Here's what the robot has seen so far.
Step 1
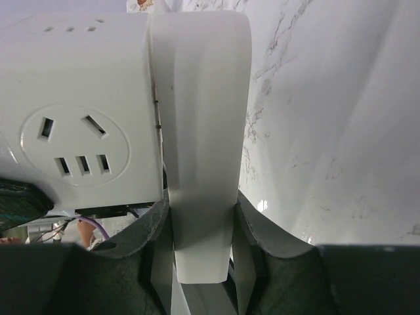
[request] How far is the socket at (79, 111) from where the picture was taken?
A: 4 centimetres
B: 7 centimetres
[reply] B
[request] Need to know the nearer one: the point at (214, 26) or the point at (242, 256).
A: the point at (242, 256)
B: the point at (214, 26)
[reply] B
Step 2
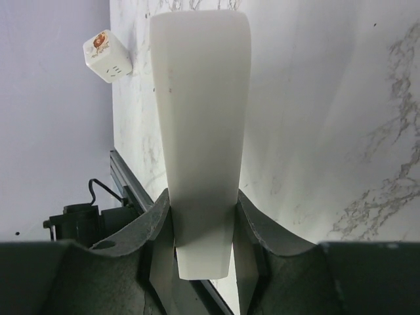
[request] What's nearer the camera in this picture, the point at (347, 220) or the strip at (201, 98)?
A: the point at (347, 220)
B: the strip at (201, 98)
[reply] B
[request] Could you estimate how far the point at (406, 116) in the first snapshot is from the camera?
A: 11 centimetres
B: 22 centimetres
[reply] A
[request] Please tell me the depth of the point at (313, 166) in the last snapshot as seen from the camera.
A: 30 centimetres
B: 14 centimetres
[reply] B
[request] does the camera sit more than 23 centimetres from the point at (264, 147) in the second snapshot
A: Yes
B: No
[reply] B
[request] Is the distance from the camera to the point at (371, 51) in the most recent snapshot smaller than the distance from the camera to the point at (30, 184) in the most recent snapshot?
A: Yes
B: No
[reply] A
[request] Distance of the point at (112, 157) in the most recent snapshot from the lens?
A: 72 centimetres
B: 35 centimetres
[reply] A
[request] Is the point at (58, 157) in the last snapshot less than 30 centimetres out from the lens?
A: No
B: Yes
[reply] A
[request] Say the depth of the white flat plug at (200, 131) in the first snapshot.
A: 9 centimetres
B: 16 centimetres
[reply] A
